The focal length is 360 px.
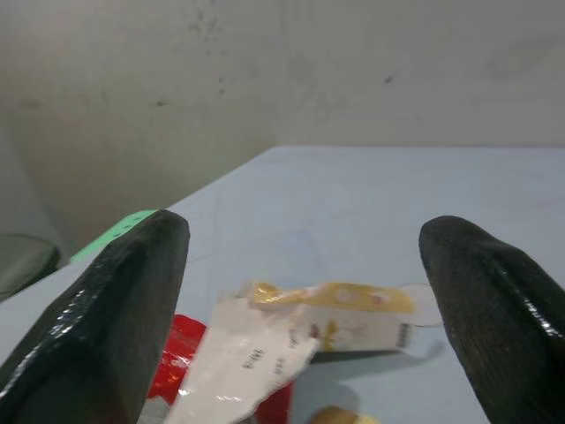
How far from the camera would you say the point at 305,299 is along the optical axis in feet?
0.74

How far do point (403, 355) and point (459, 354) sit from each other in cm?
17.1

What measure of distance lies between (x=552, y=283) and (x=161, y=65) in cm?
92.6

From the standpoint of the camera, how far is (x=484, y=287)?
70mm

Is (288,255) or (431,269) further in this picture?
(288,255)

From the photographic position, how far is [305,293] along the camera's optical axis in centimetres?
22.7

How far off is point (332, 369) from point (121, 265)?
8.02 inches

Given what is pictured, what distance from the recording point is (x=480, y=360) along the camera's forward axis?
0.07 m

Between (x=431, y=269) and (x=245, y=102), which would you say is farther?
(x=245, y=102)

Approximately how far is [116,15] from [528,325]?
1.02 metres

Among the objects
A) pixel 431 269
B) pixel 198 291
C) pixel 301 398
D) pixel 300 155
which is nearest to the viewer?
pixel 431 269

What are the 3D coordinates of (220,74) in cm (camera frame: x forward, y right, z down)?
(80.1, -13.6, -30.0)

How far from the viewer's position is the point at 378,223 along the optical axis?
401mm

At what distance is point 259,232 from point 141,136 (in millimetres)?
703

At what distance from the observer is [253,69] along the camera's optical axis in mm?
774

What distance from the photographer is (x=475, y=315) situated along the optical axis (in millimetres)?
74

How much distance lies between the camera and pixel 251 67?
0.78 m

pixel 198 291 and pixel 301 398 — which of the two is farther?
pixel 198 291

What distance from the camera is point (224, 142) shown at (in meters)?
0.85

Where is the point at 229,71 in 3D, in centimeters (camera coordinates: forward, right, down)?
(79.2, -11.3, -30.4)

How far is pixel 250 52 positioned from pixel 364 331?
691 millimetres

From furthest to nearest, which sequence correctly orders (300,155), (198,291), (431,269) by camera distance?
1. (300,155)
2. (198,291)
3. (431,269)

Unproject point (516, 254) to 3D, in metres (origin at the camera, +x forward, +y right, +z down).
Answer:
(0.070, 0.047, 0.009)
